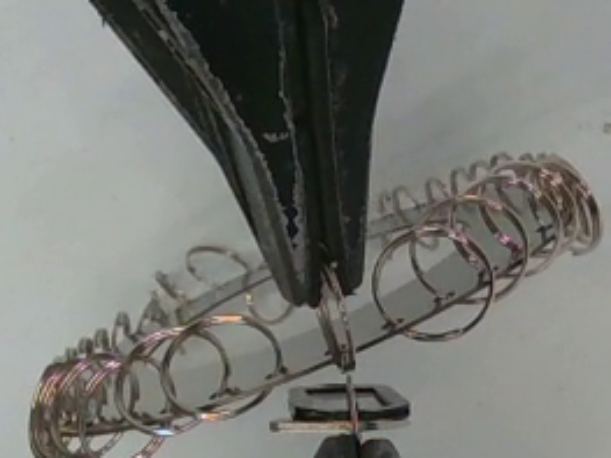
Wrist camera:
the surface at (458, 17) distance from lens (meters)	0.324
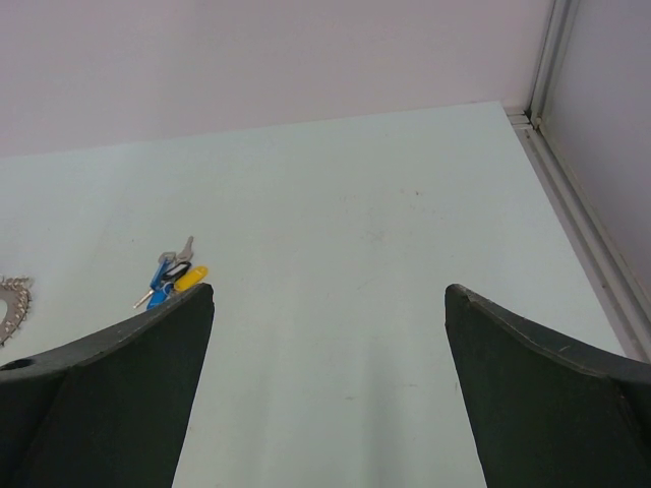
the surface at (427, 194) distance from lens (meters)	0.568
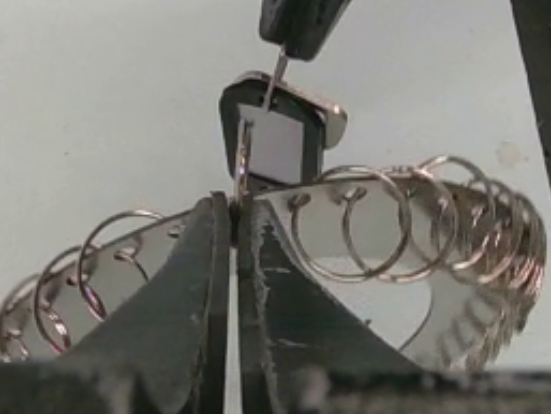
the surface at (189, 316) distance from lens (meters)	0.095
